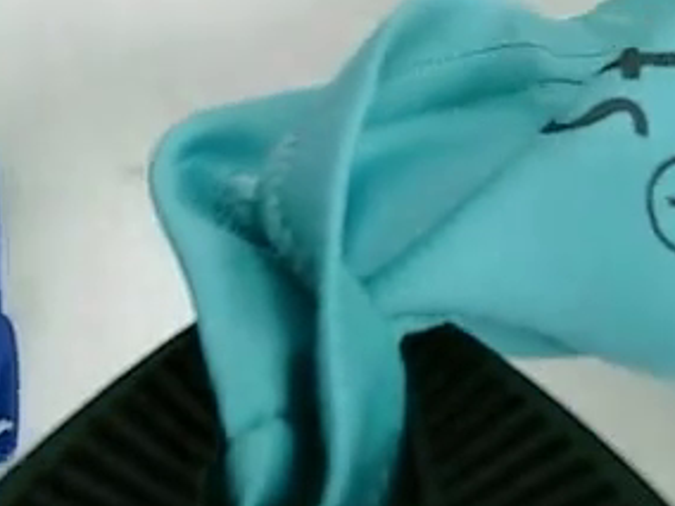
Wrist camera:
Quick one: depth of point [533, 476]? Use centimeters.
10.0

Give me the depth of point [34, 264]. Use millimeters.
314

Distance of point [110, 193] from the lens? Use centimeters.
31.1

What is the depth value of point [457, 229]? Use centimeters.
13.2

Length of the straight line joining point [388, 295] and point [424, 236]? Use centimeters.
1.0

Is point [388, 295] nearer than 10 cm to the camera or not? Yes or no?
no

